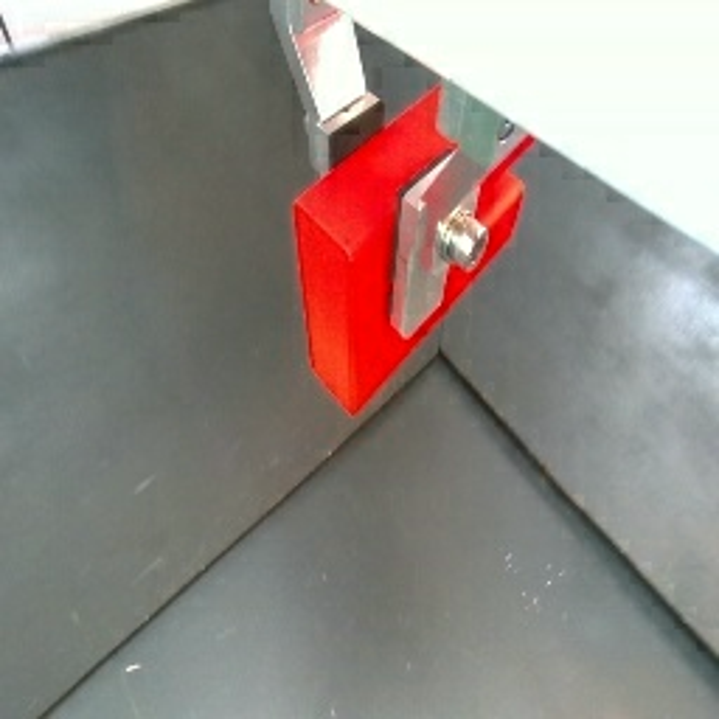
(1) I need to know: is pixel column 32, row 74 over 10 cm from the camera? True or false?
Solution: True.
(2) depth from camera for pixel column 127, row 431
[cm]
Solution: Around 22.5 cm.
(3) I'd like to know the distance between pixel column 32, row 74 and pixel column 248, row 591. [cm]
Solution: Around 22.1 cm.
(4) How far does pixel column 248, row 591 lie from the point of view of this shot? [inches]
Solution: Around 9.9 in.
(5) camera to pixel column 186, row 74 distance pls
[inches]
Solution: Around 9.0 in.
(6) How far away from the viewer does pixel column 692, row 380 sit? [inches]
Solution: Around 9.9 in.
